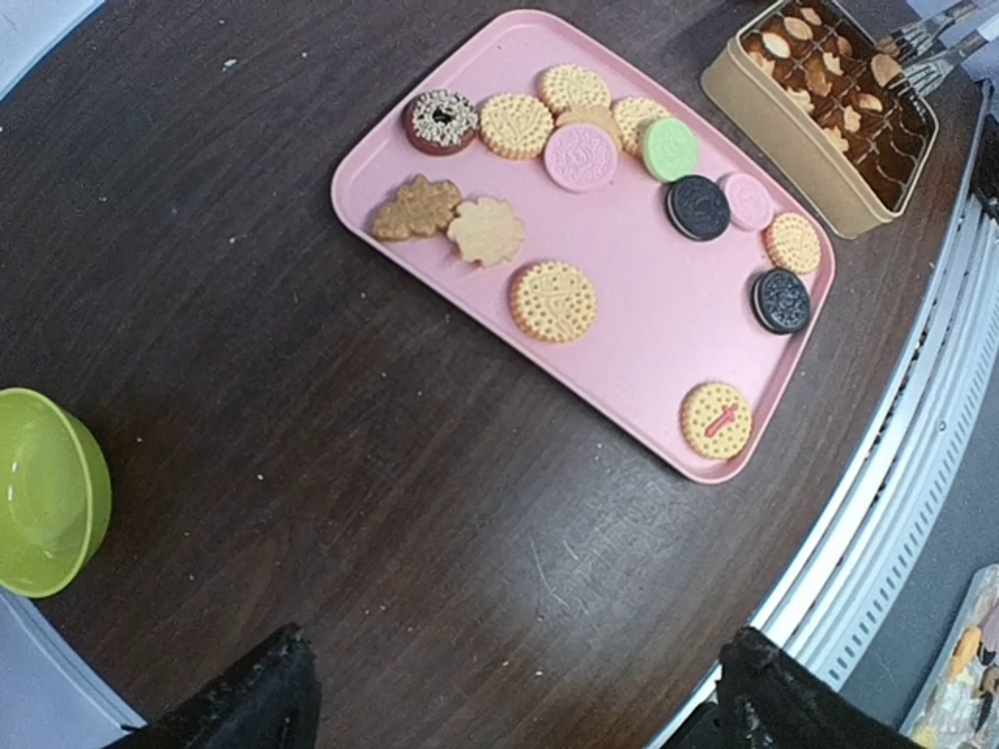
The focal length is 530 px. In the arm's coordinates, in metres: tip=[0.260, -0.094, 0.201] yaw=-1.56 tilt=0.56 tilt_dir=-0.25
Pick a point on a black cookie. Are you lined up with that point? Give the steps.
Black cookie: pixel (698, 211)
Where the gripper would land: (462, 527)
Offset right in the picture ≈ 0.148 m
Offset up in the picture ≈ 0.196 m
Picture right, in the arm's axes = (cos(yaw), sin(yaw)) = (cos(-1.56), sin(-1.56)) = (0.011, -1.000)
Picture up, in the arm's axes = (-sin(yaw), cos(yaw)) = (1.000, 0.011)
Move = offset right · picture right + offset up · picture up = 0.148 · (0.011, -1.000) + 0.196 · (1.000, 0.011) = (0.198, -0.146) m
Goal = tip + move = (0.260, -0.094) + (0.198, -0.146) = (0.458, -0.240) m
Length of the move = √(0.198² + (-0.146)²) = 0.246 m
Lined up (within 0.02 m)? 0.246 ≥ 0.02, so no
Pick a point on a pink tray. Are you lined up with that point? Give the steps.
Pink tray: pixel (678, 328)
Where the gripper would land: (462, 527)
Offset right in the picture ≈ 0.132 m
Offset up in the picture ≈ 0.119 m
Picture right, in the arm's axes = (cos(yaw), sin(yaw)) = (cos(-1.56), sin(-1.56)) = (0.011, -1.000)
Picture up, in the arm's axes = (-sin(yaw), cos(yaw)) = (1.000, 0.011)
Move = offset right · picture right + offset up · picture up = 0.132 · (0.011, -1.000) + 0.119 · (1.000, 0.011) = (0.120, -0.131) m
Goal = tip + move = (0.260, -0.094) + (0.120, -0.131) = (0.380, -0.225) m
Length of the move = √(0.120² + (-0.131)²) = 0.178 m
Lined up (within 0.02 m)? 0.178 ≥ 0.02, so no
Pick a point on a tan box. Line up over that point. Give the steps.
Tan box: pixel (737, 85)
Where the gripper would land: (462, 527)
Offset right in the picture ≈ 0.188 m
Offset up in the picture ≈ 0.301 m
Picture right, in the arm's axes = (cos(yaw), sin(yaw)) = (cos(-1.56), sin(-1.56)) = (0.011, -1.000)
Picture up, in the arm's axes = (-sin(yaw), cos(yaw)) = (1.000, 0.011)
Move = offset right · picture right + offset up · picture up = 0.188 · (0.011, -1.000) + 0.301 · (1.000, 0.011) = (0.303, -0.185) m
Goal = tip + move = (0.260, -0.094) + (0.303, -0.185) = (0.563, -0.279) m
Length of the move = √(0.303² + (-0.185)²) = 0.355 m
Lined up before moving (within 0.02 m)? 0.355 ≥ 0.02, so no
